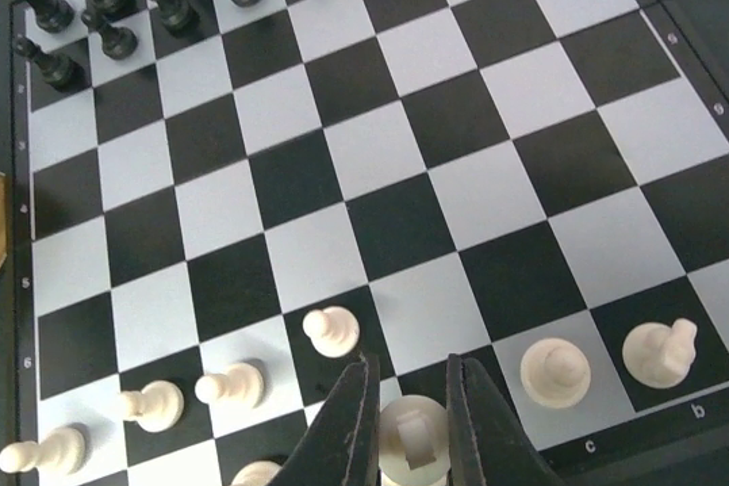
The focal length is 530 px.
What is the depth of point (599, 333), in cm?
15.9
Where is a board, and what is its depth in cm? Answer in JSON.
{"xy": [469, 141], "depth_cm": 19.0}
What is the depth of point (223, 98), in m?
0.218
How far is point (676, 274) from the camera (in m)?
0.161
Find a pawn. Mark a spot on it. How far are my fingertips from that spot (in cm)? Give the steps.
Where the fingertips would meet: at (411, 391), depth ≈ 9.6 cm
Pawn: at (330, 328), depth ≈ 16.3 cm
Forward = object depth − fingertip depth = 16.3 − 9.6 = 6.7 cm
Right of the fingertips ≈ -2.3 cm
Down from the fingertips ≈ 0.4 cm
Straight-line distance = √(forward² + right² + down²) = √(6.7² + (-2.3)² + 0.4²) = 7.1 cm
